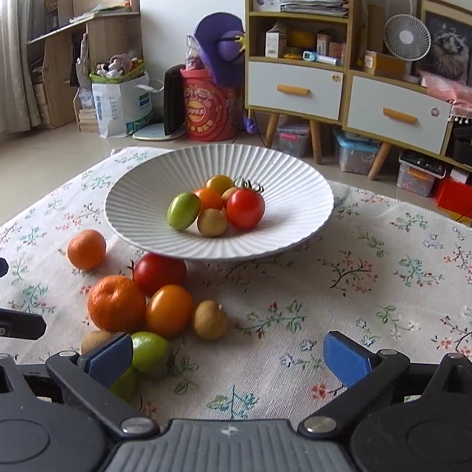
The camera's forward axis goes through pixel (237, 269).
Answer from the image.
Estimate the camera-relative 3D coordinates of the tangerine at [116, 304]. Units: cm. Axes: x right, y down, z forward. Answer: (-7.1, 2.6, 18.8)
